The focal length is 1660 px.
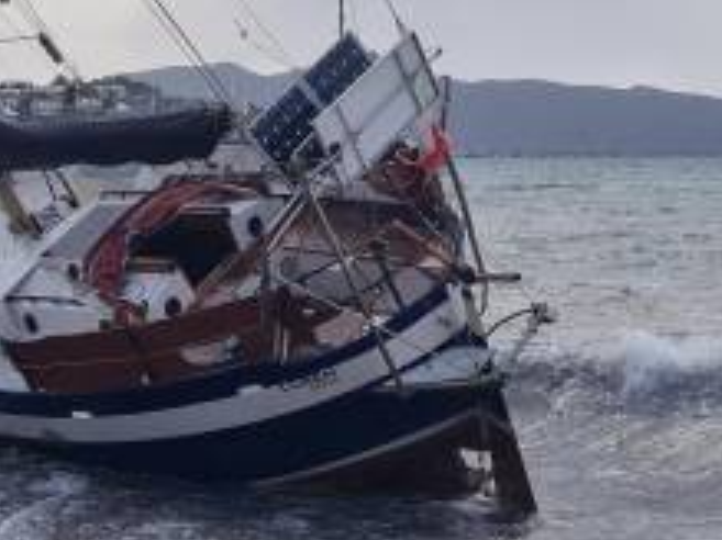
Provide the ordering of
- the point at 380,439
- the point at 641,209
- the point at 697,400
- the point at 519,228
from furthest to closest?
the point at 641,209 > the point at 519,228 > the point at 697,400 > the point at 380,439

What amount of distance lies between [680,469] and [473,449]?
3520mm

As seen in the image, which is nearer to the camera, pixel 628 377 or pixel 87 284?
pixel 87 284

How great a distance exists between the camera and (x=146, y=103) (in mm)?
19469

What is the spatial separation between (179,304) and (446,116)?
3.38m

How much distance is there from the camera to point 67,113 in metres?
19.8

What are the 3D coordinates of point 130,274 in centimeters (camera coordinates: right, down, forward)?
(-243, 5, 1727)

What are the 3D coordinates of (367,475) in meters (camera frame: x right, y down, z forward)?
(0.05, 1.99, 16.03)

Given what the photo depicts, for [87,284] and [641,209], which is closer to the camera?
[87,284]

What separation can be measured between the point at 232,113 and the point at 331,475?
151 inches

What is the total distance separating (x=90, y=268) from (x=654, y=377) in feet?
32.0

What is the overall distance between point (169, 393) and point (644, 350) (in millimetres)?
10871

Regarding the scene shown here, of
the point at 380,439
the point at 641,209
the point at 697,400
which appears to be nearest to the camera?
the point at 380,439

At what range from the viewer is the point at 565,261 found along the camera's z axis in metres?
47.6

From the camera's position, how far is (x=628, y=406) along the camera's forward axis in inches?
888

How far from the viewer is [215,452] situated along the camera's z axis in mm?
16060

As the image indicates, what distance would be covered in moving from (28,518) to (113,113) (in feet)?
17.5

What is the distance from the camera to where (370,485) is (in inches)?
635

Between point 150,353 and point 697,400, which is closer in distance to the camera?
point 150,353

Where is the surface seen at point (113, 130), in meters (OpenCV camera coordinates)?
(-2.61, -1.48, 17.35)

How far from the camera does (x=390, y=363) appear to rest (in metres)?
15.3

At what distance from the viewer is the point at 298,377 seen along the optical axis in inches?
608

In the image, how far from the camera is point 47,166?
18.2m
